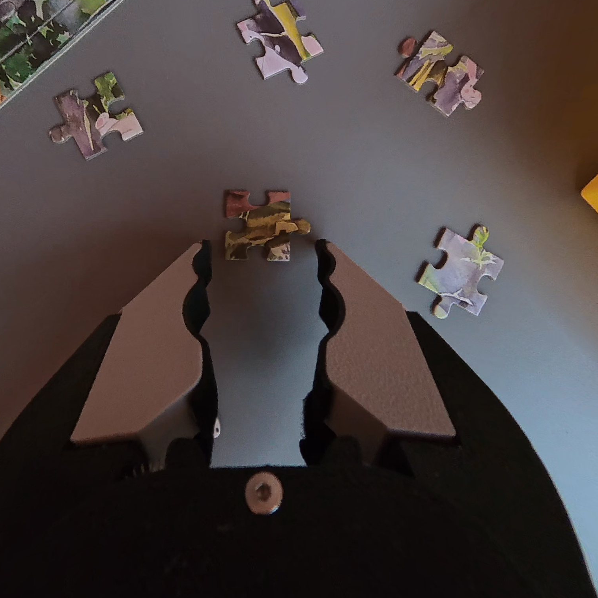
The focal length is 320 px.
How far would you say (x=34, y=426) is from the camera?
0.062 meters

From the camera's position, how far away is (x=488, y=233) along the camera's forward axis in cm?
16.7

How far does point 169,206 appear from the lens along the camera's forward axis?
0.146 meters

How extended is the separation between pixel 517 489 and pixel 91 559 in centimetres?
6.7

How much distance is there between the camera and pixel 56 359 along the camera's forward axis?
14.2cm

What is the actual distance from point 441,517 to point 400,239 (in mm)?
129

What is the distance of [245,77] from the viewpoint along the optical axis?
0.148 m

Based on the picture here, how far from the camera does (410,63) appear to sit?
0.158 meters

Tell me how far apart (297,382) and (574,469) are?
143 mm

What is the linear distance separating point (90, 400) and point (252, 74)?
0.520 ft

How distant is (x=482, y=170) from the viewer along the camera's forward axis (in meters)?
0.166

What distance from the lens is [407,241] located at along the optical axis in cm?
16.2

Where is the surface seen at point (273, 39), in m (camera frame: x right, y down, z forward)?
(-0.013, -0.131, 0.148)

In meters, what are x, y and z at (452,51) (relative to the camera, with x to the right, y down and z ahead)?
(0.078, -0.128, 0.161)

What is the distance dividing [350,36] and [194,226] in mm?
126

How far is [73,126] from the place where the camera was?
0.137 metres

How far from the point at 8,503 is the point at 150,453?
0.023 meters

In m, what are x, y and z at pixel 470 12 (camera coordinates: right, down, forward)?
(0.088, -0.150, 0.161)
